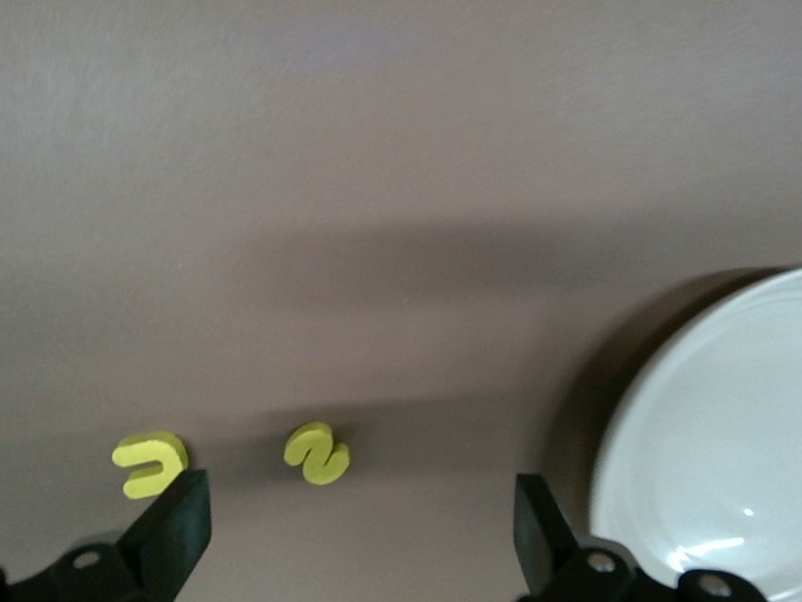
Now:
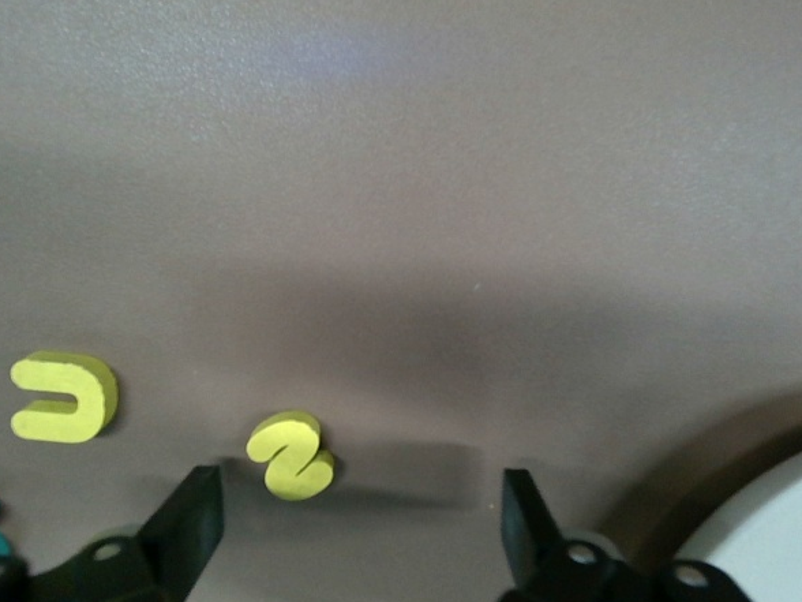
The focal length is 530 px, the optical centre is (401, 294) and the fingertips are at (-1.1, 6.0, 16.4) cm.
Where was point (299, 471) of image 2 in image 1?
[325, 463]
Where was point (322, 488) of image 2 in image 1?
[344, 469]
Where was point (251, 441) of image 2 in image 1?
[286, 453]
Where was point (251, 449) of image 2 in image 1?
[288, 458]
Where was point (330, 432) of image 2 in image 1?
[341, 429]
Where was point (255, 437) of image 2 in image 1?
[288, 449]
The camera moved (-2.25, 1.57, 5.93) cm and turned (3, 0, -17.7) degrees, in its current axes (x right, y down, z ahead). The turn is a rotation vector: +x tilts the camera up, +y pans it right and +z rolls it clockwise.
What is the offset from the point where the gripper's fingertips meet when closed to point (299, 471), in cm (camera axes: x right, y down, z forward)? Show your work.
In image 1: (325, 463)
Lens distortion: small
Without the rotation = (325, 463) rotated by (-3, 0, 17.7) degrees = (271, 462)
Disparity in x = 271 − 299 = -28 px
Pixels from centre = 271 − 401 = -130 px
Depth = (focal length × move right − pixels from centre × move ahead) / disparity = (530 × (-2.25) − (-130) × 5.93) / (-28) = (-1192.5 − (-770.9)) / (-28) = -421.6 / (-28) = 15.1 cm
Right of the camera = (x − centre x) × depth / focal length = (299 − 401) × 15.1 / 530 = -2.9 cm
Down from the camera = (y − centre y) × depth / focal length = (471 − 294) × 15.1 / 530 = 5.0 cm
From the fingertips = (right, down, depth) − fingertips = (-2.9, 5.0, 15.1) − (-1.1, 6.0, 16.4) = (-1.8, -1.0, -1.3) cm
If I closed now, would that point be between the fingertips? maybe
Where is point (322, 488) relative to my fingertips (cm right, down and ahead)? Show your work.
In image 1: (344, 469)
Lens distortion: small
Without the rotation = (344, 469) rotated by (-3, 0, 17.7) degrees = (287, 474)
Disparity in x = 287 − 322 = -35 px
Pixels from centre = 287 − 401 = -114 px
Depth = (focal length × move right − pixels from centre × move ahead) / disparity = (530 × (-2.25) − (-114) × 5.93) / (-35) = (-1192.5 − (-676.02)) / (-35) = -516.48 / (-35) = 14.8 cm
Right of the camera = (x − centre x) × depth / focal length = (322 − 401) × 14.8 / 530 = -2.2 cm
Down from the camera = (y − centre y) × depth / focal length = (488 − 294) × 14.8 / 530 = 5.4 cm
From the fingertips = (right, down, depth) − fingertips = (-2.2, 5.4, 14.8) − (-1.1, 6.0, 16.4) = (-1.1, -0.6, -1.6) cm
If I closed now, would that point be between the fingertips? yes
